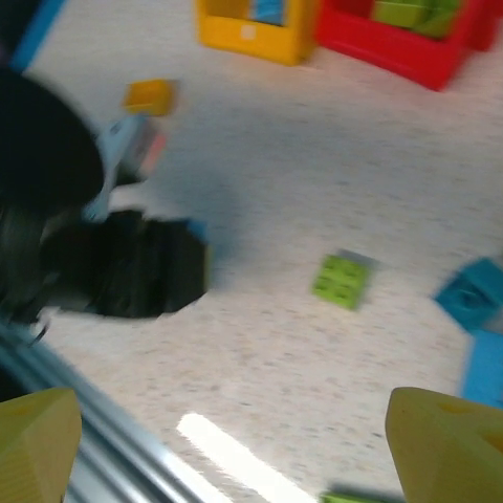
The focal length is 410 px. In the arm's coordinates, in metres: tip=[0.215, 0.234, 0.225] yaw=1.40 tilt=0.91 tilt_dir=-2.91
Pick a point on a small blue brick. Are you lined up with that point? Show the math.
Small blue brick: pixel (490, 379)
Going straight down, the gripper lands at: (376, 406)
Offset right in the image ≈ 0.067 m
Offset up in the image ≈ 0.013 m
Image right, in the arm's axes = (cos(yaw), sin(yaw)) = (cos(1.40), sin(1.40)) = (0.170, 0.985)
Image up, in the arm's axes = (-sin(yaw), cos(yaw)) = (-0.985, 0.170)
Move = offset right × image right + offset up × image up = 0.067 × (0.170, 0.985) + 0.013 × (-0.985, 0.170) = (-0.001, 0.068) m
New position = tip + move = (0.215, 0.234) + (-0.001, 0.068) = (0.214, 0.302) m
Length of the move = √((-0.001)² + 0.068²) = 0.068 m
Lined up (within 0.02 m)? 0.068 ≥ 0.02, so no
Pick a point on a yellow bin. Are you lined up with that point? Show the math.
Yellow bin: pixel (225, 25)
Going straight down, the gripper lands at: (376, 406)
Offset right in the image ≈ -0.080 m
Offset up in the image ≈ 0.329 m
Image right, in the arm's axes = (cos(yaw), sin(yaw)) = (cos(1.40), sin(1.40)) = (0.170, 0.985)
Image up, in the arm's axes = (-sin(yaw), cos(yaw)) = (-0.985, 0.170)
Move = offset right × image right + offset up × image up = -0.080 × (0.170, 0.985) + 0.329 × (-0.985, 0.170) = (-0.338, -0.023) m
New position = tip + move = (0.215, 0.234) + (-0.338, -0.023) = (-0.123, 0.211) m
Length of the move = √((-0.338)² + (-0.023)²) = 0.339 m
Lined up (within 0.02 m)? 0.339 ≥ 0.02, so no
